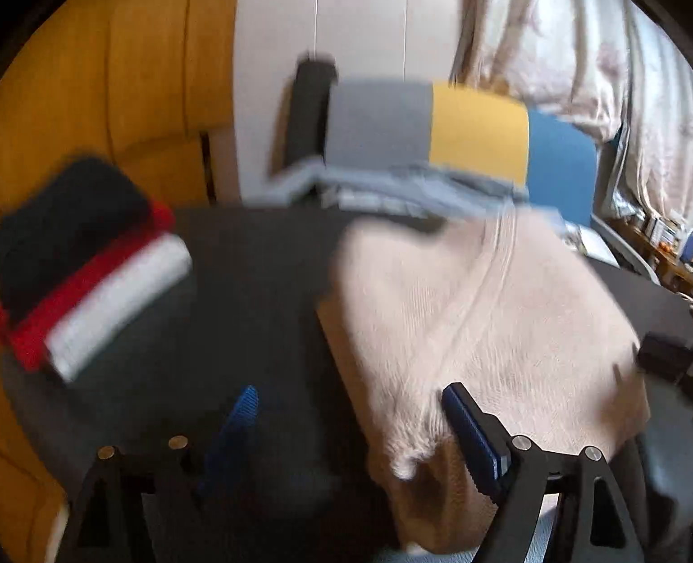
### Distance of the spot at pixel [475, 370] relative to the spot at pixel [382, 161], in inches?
36.9 inches.

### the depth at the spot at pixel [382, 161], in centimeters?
92.1 centimeters.

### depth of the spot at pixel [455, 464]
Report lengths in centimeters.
7.6 centimeters.

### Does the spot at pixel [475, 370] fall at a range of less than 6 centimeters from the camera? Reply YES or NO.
NO.

